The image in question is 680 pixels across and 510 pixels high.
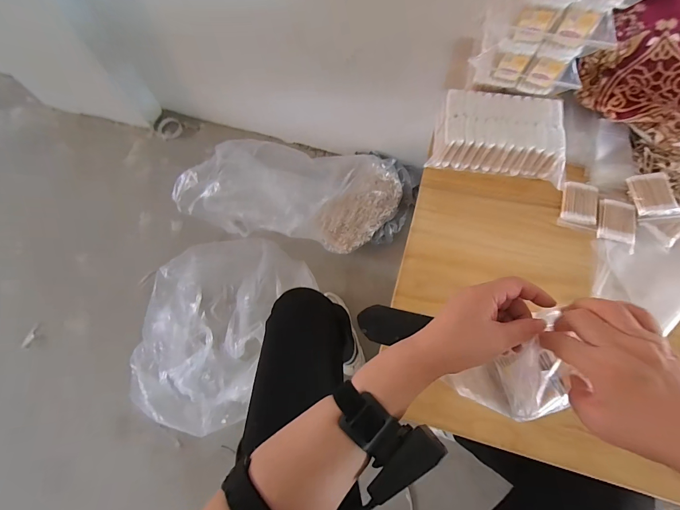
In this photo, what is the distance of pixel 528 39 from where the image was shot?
1.663 ft

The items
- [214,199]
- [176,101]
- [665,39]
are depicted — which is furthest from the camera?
[176,101]

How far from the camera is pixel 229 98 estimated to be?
1.29 meters

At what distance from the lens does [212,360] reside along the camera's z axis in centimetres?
90.0

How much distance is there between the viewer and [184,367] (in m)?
0.85

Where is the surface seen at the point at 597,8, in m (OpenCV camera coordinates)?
(0.350, -0.334, 0.447)

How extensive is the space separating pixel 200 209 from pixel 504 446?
3.111 feet

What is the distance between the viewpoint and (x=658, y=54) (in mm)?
558

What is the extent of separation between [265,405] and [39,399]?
0.74m

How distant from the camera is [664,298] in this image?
21.03 inches

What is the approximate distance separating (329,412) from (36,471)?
0.98m

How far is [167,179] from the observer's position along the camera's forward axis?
129.9cm

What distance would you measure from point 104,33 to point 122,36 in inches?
2.00

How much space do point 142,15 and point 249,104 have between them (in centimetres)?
41.2

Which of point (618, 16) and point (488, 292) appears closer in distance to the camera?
point (488, 292)

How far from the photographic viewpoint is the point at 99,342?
3.997ft

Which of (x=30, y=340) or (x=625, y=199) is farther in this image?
(x=30, y=340)

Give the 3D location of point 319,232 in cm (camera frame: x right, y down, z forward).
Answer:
(-6.8, -7.1, 106.4)

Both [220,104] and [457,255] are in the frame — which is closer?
[457,255]

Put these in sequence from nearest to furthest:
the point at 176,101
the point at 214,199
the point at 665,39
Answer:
the point at 665,39, the point at 214,199, the point at 176,101

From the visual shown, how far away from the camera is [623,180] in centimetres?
60.0

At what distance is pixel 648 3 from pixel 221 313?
1204 millimetres

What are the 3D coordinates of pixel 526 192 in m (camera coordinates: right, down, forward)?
(0.344, -0.116, 0.609)
